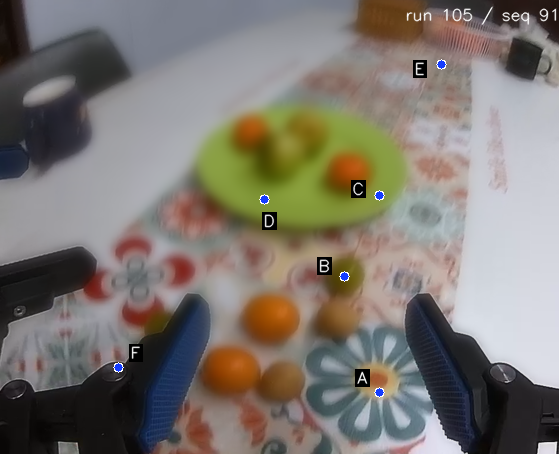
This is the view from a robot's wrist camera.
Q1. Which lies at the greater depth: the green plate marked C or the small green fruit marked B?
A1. The green plate.

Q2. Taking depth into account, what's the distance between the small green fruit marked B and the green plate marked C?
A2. 10.6 centimetres.

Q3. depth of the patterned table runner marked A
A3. 21.8 centimetres.

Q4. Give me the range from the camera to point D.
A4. 34.3 centimetres.

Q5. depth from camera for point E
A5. 71.0 centimetres.

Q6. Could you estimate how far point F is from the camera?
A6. 8.3 centimetres.

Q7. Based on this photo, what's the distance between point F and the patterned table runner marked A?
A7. 18.5 centimetres.

